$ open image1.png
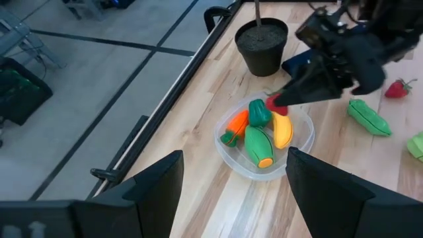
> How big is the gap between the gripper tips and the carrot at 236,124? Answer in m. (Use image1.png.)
It measures 0.336 m.
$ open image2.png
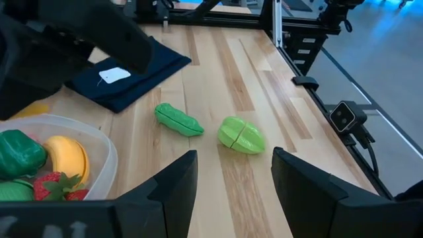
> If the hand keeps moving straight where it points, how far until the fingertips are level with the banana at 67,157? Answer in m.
Estimated 0.128 m.
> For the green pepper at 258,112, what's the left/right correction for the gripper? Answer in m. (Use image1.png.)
It's 0.078 m to the right.
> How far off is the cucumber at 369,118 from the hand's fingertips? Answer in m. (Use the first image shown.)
0.397 m in a straight line.
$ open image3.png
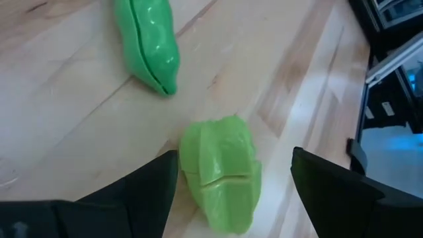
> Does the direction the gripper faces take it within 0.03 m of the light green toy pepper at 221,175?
yes
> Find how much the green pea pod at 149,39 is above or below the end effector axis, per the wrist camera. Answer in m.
The green pea pod at 149,39 is 0.057 m up.
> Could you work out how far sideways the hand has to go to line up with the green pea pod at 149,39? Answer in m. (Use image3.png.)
Estimate: 0.046 m to the left.
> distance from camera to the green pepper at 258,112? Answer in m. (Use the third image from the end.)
Approximately 0.424 m.
